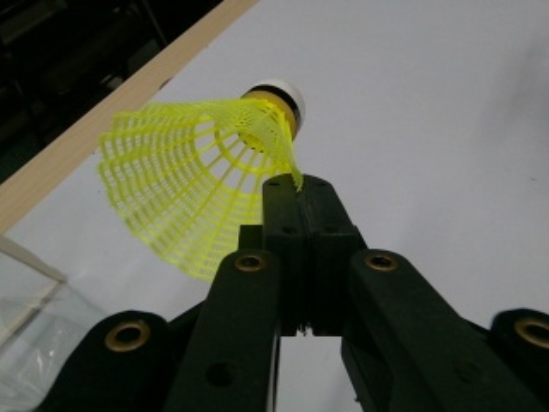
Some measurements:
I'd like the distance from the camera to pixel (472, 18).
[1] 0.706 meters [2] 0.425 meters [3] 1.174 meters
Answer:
2
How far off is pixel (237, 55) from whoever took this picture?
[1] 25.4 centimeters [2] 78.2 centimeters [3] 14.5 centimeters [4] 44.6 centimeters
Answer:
4
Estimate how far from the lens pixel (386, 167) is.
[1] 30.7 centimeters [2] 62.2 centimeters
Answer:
1
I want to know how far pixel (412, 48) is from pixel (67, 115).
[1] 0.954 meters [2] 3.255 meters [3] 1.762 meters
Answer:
1
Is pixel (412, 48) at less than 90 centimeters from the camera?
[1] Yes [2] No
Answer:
1
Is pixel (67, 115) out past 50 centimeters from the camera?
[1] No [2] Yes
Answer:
2
